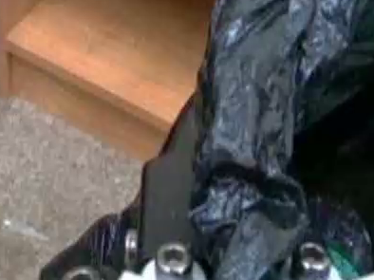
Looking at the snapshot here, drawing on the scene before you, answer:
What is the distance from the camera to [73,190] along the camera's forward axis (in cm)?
51.2

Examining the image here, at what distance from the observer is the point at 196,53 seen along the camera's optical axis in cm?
59.6

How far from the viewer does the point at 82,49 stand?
0.543 meters

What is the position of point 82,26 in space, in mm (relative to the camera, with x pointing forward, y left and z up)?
(569, 130, 104)

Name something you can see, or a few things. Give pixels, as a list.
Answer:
- bunched black bag (246, 95)

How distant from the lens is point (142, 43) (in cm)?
57.9

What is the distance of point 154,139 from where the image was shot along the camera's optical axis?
1.764 feet

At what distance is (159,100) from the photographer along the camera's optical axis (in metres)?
0.525

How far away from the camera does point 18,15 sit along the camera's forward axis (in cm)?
53.6

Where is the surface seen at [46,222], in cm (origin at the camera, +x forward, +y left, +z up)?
(48.1, 14.9, -6.5)

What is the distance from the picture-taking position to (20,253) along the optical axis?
45.3 cm

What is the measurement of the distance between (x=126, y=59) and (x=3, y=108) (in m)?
0.159

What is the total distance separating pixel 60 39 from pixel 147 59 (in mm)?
105
